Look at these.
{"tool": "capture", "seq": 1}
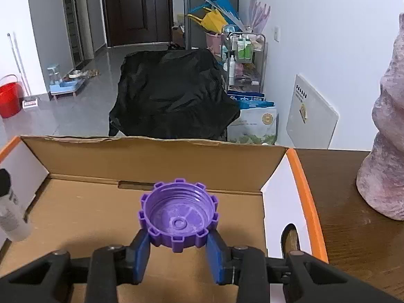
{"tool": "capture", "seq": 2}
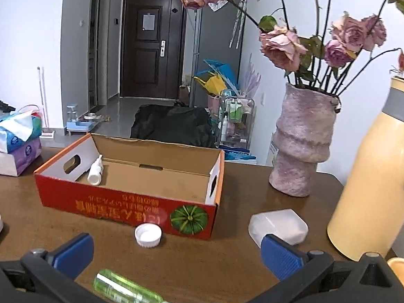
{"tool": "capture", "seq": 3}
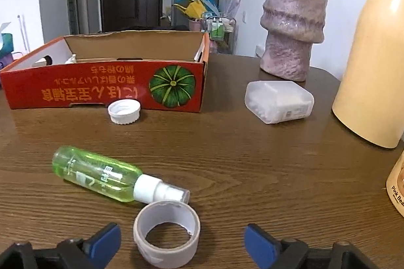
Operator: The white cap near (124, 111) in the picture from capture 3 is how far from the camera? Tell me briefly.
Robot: 29.7 cm.
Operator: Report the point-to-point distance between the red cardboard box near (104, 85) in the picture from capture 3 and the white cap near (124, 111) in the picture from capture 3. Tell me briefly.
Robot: 5.3 cm
